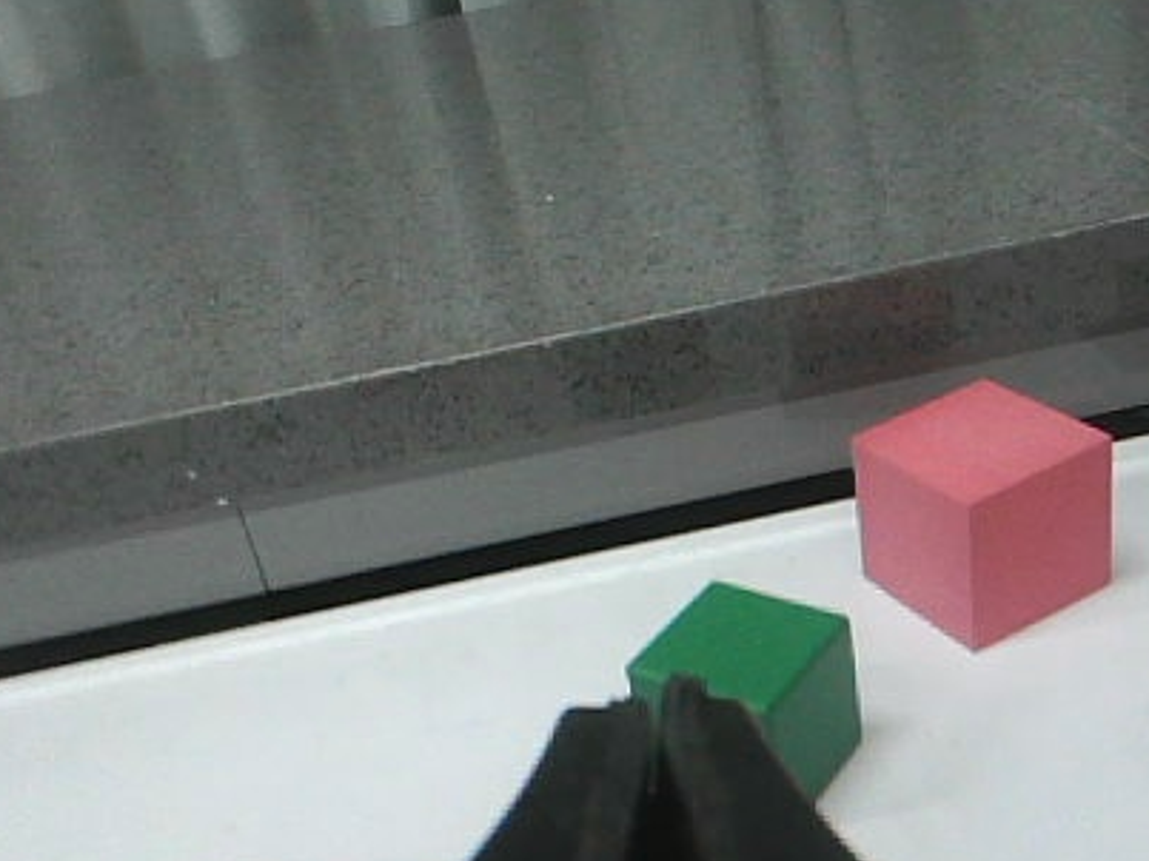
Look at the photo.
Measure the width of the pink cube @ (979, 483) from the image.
0.091 meters.
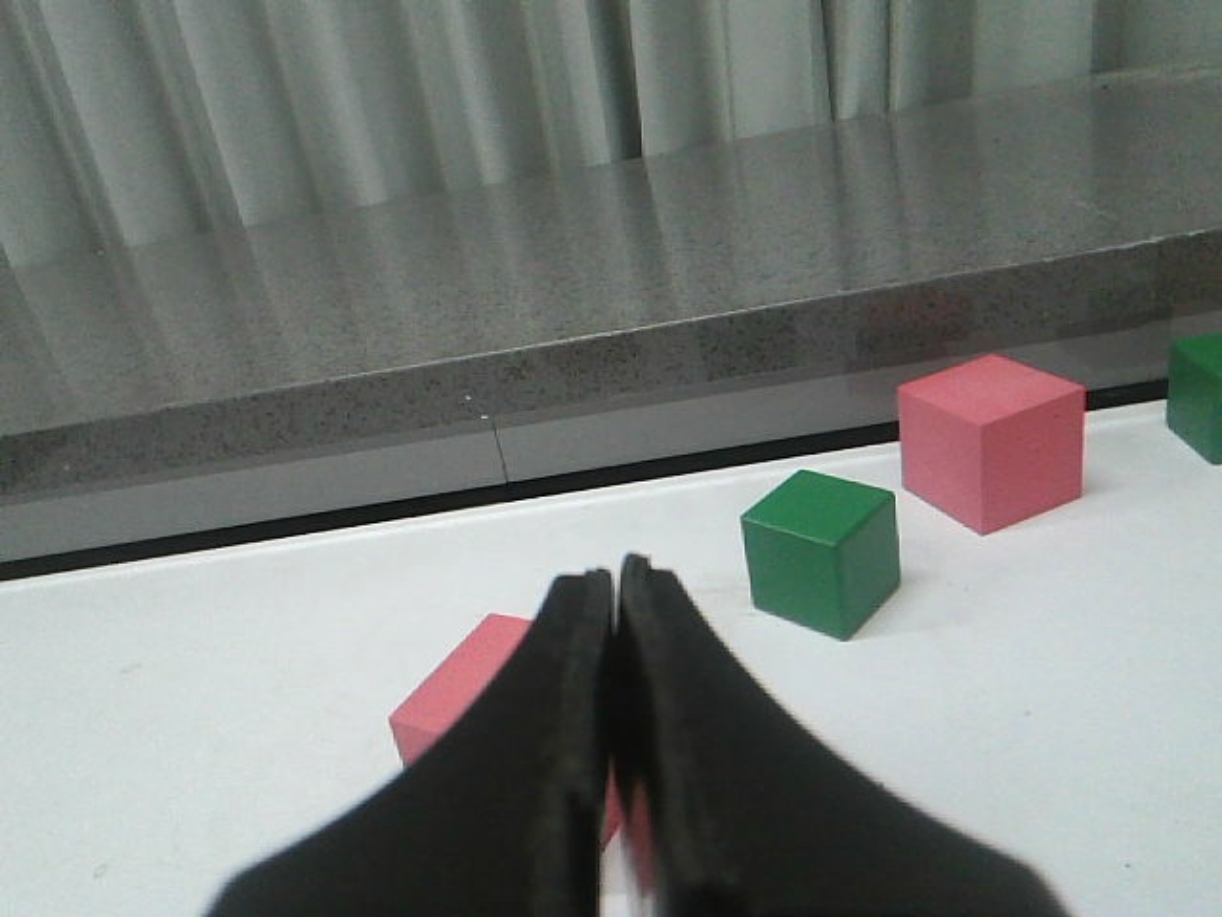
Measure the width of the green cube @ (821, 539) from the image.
0.073 meters.
